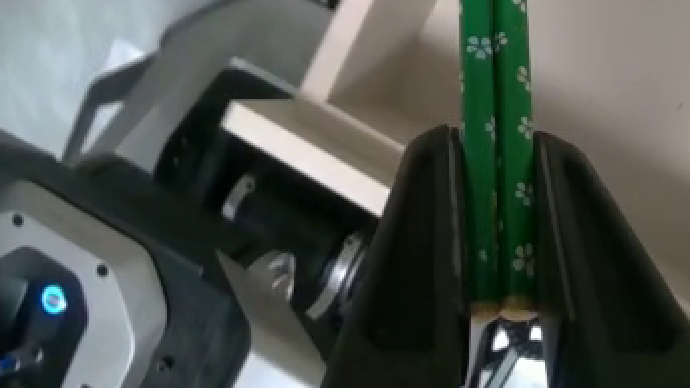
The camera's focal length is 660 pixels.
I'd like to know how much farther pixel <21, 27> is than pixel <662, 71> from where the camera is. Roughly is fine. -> 664 millimeters
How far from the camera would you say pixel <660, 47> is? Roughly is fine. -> 455 millimeters
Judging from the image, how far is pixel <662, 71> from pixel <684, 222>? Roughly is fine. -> 117 millimeters
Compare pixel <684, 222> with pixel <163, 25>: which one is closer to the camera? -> pixel <684, 222>
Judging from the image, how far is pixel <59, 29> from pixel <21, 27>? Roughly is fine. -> 75 millimeters
